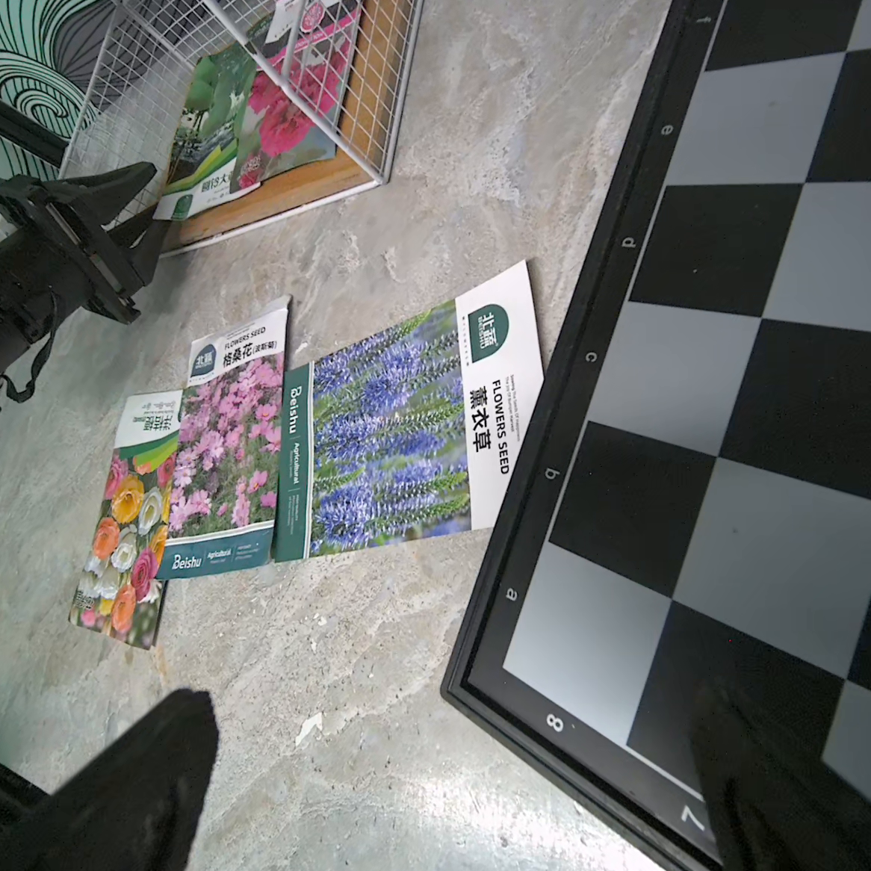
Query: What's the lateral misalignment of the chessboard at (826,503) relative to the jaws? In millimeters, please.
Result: Right by 96mm.
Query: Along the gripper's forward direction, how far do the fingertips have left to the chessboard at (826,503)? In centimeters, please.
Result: About 4cm.
